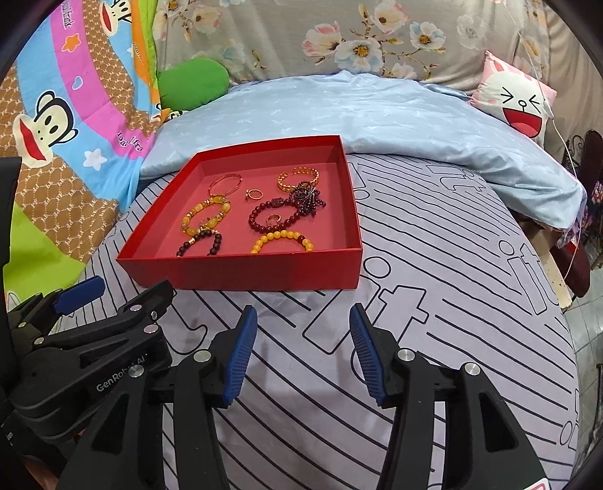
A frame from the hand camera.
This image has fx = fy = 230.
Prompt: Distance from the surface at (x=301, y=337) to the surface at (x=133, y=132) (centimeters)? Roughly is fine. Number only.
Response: 69

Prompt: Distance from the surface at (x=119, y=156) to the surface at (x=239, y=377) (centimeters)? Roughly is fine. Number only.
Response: 60

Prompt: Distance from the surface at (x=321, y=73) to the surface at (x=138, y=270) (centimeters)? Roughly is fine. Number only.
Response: 110

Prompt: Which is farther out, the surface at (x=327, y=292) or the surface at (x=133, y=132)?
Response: surface at (x=133, y=132)

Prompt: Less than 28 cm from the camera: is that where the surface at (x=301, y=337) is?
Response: yes

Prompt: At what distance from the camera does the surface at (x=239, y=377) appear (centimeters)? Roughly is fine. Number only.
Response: 8

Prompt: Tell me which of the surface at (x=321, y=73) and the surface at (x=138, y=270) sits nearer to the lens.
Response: surface at (x=138, y=270)

